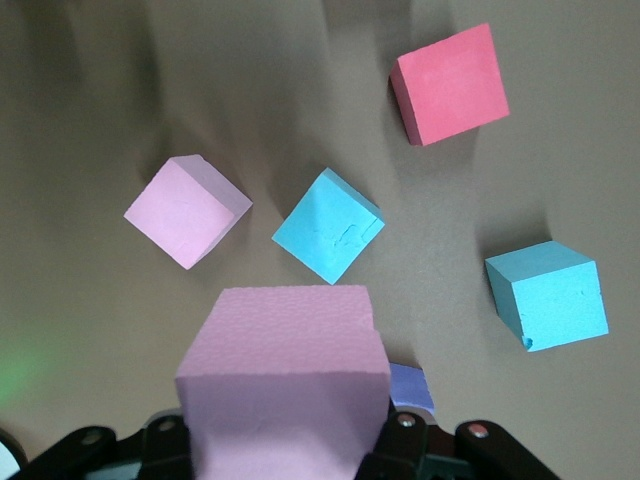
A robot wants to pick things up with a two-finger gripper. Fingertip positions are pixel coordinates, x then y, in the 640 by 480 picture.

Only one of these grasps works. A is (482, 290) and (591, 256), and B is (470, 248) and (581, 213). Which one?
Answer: A

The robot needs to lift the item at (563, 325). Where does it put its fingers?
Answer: [[514, 339], [561, 240]]

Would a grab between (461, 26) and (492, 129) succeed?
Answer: Yes

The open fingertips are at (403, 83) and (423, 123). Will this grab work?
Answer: No

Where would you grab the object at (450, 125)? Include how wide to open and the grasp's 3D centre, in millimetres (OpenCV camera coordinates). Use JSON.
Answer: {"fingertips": [[427, 28], [458, 151]], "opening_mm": 89, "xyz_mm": [88, -109, 280]}

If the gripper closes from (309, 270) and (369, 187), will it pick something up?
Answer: Yes

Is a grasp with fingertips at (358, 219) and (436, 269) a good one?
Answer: No

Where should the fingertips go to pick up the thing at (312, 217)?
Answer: [[289, 191], [367, 253]]

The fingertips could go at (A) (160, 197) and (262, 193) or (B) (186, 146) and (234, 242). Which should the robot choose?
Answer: B

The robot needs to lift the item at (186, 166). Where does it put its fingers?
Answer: [[154, 172], [234, 243]]

